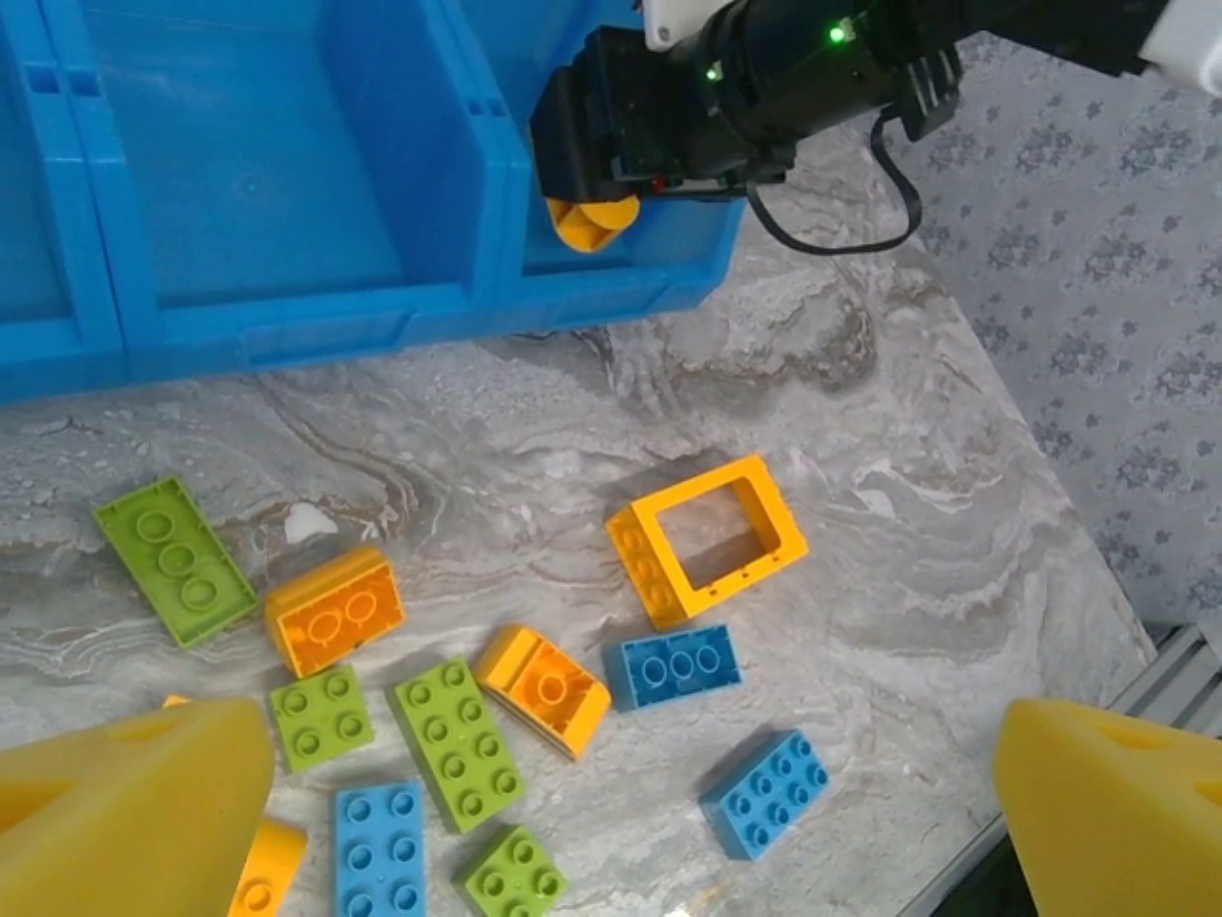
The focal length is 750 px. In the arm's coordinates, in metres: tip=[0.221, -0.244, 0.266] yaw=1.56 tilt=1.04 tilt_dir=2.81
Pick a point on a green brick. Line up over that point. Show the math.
Green brick: pixel (188, 577)
Spot straight below the gripper: (329, 827)
Gap right in the picture ≈ -0.069 m
Gap up in the picture ≈ 0.086 m
Picture right, in the arm's axes = (cos(yaw), sin(yaw)) = (cos(1.56), sin(1.56)) = (0.011, 1.000)
Picture up, in the arm's axes = (-sin(yaw), cos(yaw)) = (-1.000, 0.011)
Move = gap right * picture right + gap up * picture up = -0.069 * (0.011, 1.000) + 0.086 * (-1.000, 0.011) = (-0.087, -0.068) m
Target = tip + move = (0.221, -0.244) + (-0.087, -0.068) = (0.134, -0.312) m
Distance to move = sqrt((-0.087)^2 + (-0.068)^2) = 0.110 m
Already lined up (within 0.02 m)? 0.110 >= 0.02, so no
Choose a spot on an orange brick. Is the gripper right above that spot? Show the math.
Orange brick: pixel (340, 606)
Spot straight below the gripper: (329, 827)
Gap right in the picture ≈ -0.012 m
Gap up in the picture ≈ 0.078 m
Picture right, in the arm's axes = (cos(yaw), sin(yaw)) = (cos(1.56), sin(1.56)) = (0.011, 1.000)
Picture up, in the arm's axes = (-sin(yaw), cos(yaw)) = (-1.000, 0.011)
Move = gap right * picture right + gap up * picture up = -0.012 * (0.011, 1.000) + 0.078 * (-1.000, 0.011) = (-0.078, -0.011) m
Target = tip + move = (0.221, -0.244) + (-0.078, -0.011) = (0.143, -0.255) m
Distance to move = sqrt((-0.078)^2 + (-0.011)^2) = 0.079 m
Lined up (within 0.02 m)? 0.079 >= 0.02, so no
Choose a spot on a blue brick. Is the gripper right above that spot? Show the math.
Blue brick: pixel (774, 788)
Spot straight below the gripper: (329, 827)
Gap right in the picture ≈ 0.204 m
Gap up in the picture ≈ 0.023 m
Picture right, in the arm's axes = (cos(yaw), sin(yaw)) = (cos(1.56), sin(1.56)) = (0.011, 1.000)
Picture up, in the arm's axes = (-sin(yaw), cos(yaw)) = (-1.000, 0.011)
Move = gap right * picture right + gap up * picture up = 0.204 * (0.011, 1.000) + 0.023 * (-1.000, 0.011) = (-0.021, 0.204) m
Target = tip + move = (0.221, -0.244) + (-0.021, 0.204) = (0.200, -0.040) m
Distance to move = sqrt((-0.021)^2 + 0.204^2) = 0.205 m
Lined up (within 0.02 m)? 0.205 >= 0.02, so no
